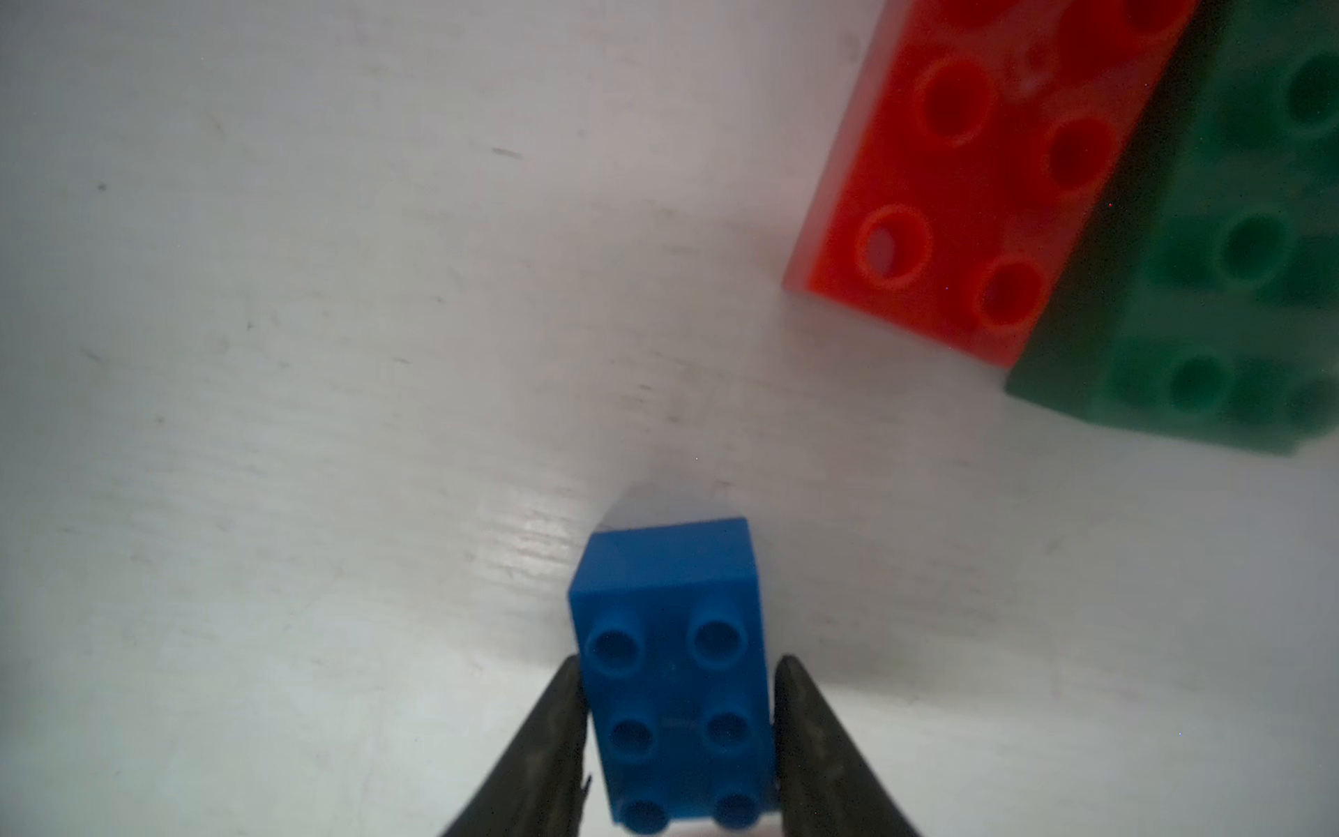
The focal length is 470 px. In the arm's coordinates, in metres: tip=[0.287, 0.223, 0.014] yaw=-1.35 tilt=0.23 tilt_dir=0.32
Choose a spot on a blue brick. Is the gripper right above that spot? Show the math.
Blue brick: pixel (675, 682)
Spot straight below the gripper: (677, 683)
Error right in the image ≈ 0.000 m
Error up in the image ≈ 0.013 m
Image right, in the arm's axes = (cos(yaw), sin(yaw)) = (cos(-1.35), sin(-1.35)) = (0.219, -0.976)
Image up, in the arm's axes = (-sin(yaw), cos(yaw)) = (0.976, 0.219)
Move = error right · image right + error up · image up = 0.000 · (0.219, -0.976) + 0.013 · (0.976, 0.219) = (0.013, 0.003) m
Goal = tip + move = (0.287, 0.223) + (0.013, 0.003) = (0.300, 0.226) m
Length of the move = √(0.013² + 0.003²) = 0.013 m
Lined up (within 0.02 m)? 0.013 < 0.02, so yes
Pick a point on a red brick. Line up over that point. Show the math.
Red brick: pixel (964, 181)
Spot straight below the gripper: (677, 683)
Error right in the image ≈ 0.037 m
Error up in the image ≈ 0.085 m
Image right, in the arm's axes = (cos(yaw), sin(yaw)) = (cos(-1.35), sin(-1.35)) = (0.219, -0.976)
Image up, in the arm's axes = (-sin(yaw), cos(yaw)) = (0.976, 0.219)
Move = error right · image right + error up · image up = 0.037 · (0.219, -0.976) + 0.085 · (0.976, 0.219) = (0.091, -0.017) m
Goal = tip + move = (0.287, 0.223) + (0.091, -0.017) = (0.378, 0.206) m
Length of the move = √(0.091² + (-0.017)²) = 0.093 m
Lined up before the move (within 0.02 m)? 0.093 ≥ 0.02, so no
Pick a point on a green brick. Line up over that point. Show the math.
Green brick: pixel (1230, 253)
Spot straight below the gripper: (677, 683)
Error right in the image ≈ 0.074 m
Error up in the image ≈ 0.077 m
Image right, in the arm's axes = (cos(yaw), sin(yaw)) = (cos(-1.35), sin(-1.35)) = (0.219, -0.976)
Image up, in the arm's axes = (-sin(yaw), cos(yaw)) = (0.976, 0.219)
Move = error right · image right + error up · image up = 0.074 · (0.219, -0.976) + 0.077 · (0.976, 0.219) = (0.091, -0.055) m
Goal = tip + move = (0.287, 0.223) + (0.091, -0.055) = (0.378, 0.168) m
Length of the move = √(0.091² + (-0.055)²) = 0.106 m
Lined up before the move (within 0.02 m)? 0.106 ≥ 0.02, so no
